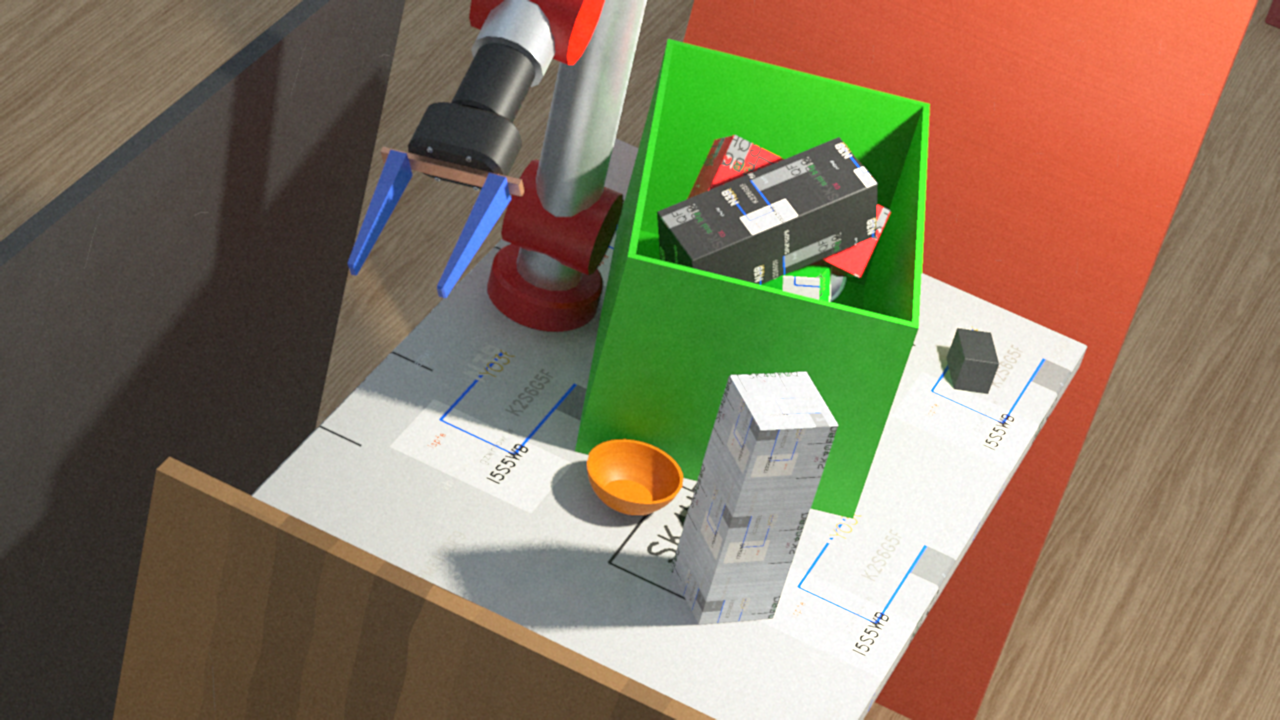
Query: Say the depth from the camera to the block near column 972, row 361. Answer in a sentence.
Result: In camera coordinates, the block near column 972, row 361 has a depth of 10.1 ft.
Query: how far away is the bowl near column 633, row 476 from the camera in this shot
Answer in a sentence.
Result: The z-distance from the camera to the bowl near column 633, row 476 is 9.4 ft.
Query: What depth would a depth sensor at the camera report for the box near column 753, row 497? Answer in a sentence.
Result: The box near column 753, row 497 is at a depth of 8.7 ft.
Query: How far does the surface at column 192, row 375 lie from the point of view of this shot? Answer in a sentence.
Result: The camera is separated from the surface at column 192, row 375 by 10.6 ft.
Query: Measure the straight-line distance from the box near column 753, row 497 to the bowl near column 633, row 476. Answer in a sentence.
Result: The real-world distance between the box near column 753, row 497 and the bowl near column 633, row 476 is approximately 0.8 ft.
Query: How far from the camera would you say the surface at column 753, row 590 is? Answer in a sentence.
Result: The surface at column 753, row 590 has a depth from the camera of 8.9 ft.
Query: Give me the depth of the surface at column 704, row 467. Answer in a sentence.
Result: The surface at column 704, row 467 is at a depth of 8.9 ft.
